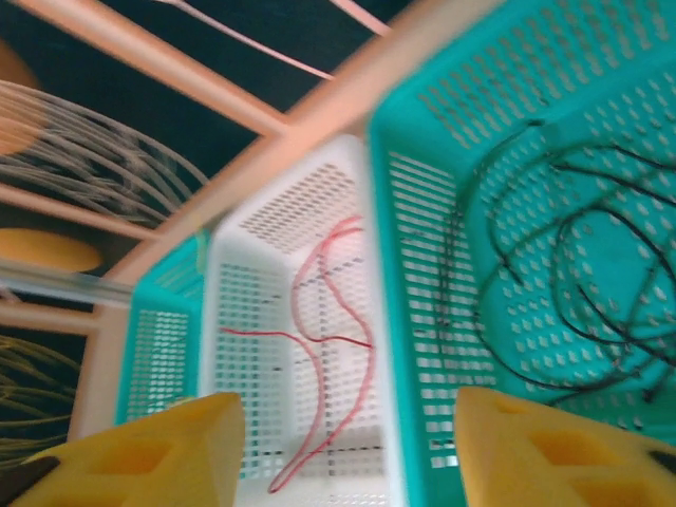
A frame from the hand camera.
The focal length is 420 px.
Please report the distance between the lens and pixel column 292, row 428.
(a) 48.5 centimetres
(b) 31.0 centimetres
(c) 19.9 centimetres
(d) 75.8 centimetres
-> a
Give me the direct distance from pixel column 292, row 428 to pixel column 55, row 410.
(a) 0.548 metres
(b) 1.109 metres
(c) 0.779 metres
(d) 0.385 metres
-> a
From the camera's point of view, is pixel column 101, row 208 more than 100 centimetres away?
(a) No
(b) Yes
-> a
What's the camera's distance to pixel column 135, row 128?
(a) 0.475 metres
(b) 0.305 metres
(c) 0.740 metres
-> a
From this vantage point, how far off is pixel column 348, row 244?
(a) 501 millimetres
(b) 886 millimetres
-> a
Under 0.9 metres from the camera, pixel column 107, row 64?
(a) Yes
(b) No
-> a
